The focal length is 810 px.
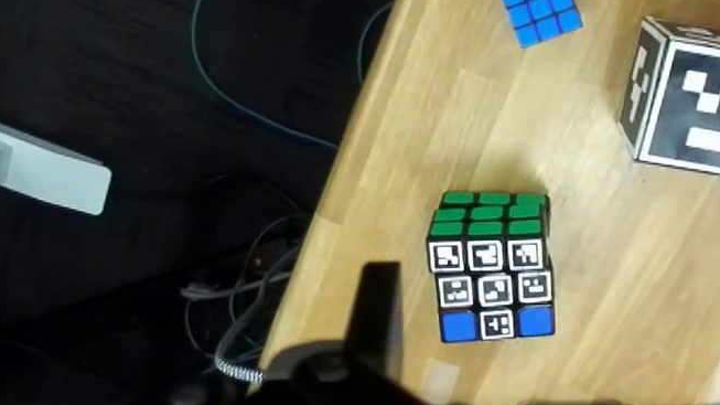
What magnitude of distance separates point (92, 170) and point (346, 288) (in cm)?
86.4

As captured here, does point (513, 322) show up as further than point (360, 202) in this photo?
No

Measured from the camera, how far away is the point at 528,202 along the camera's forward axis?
399 mm

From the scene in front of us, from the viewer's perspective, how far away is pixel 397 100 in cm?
40.8

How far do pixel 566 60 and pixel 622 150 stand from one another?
0.06m

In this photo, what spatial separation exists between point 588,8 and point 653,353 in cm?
19.7

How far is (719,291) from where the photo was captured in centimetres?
41.7

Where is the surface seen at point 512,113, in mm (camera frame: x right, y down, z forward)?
(77, -45, 400)

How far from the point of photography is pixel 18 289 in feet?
4.43

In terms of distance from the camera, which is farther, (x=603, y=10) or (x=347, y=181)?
(x=347, y=181)

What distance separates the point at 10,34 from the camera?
1221 mm

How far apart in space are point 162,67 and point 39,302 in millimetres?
440

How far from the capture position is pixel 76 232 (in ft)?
4.27

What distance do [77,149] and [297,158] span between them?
1.082 feet

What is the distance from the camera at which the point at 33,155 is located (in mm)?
1233

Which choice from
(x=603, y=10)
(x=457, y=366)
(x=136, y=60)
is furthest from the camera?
(x=136, y=60)

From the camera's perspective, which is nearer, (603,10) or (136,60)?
(603,10)

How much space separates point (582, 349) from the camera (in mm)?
443

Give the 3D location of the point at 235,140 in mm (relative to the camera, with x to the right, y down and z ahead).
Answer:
(-175, -89, 1200)

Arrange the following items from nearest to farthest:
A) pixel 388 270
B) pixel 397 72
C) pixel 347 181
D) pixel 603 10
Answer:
pixel 388 270 < pixel 603 10 < pixel 397 72 < pixel 347 181

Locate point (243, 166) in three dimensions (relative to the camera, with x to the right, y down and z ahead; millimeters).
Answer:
(-165, -53, 1209)

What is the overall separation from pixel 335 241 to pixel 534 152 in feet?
0.39

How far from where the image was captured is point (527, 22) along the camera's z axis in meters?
0.35
